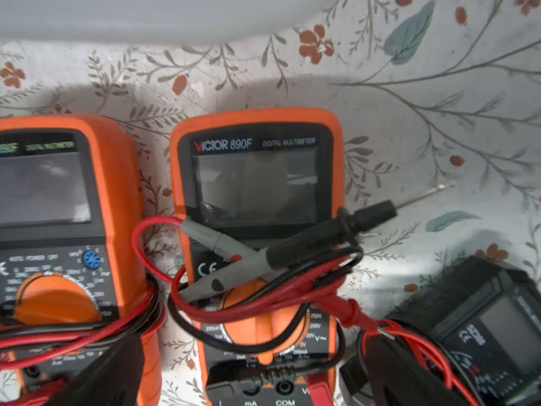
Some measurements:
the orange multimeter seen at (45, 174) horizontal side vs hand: Left.
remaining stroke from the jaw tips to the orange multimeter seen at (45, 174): 5 centimetres.
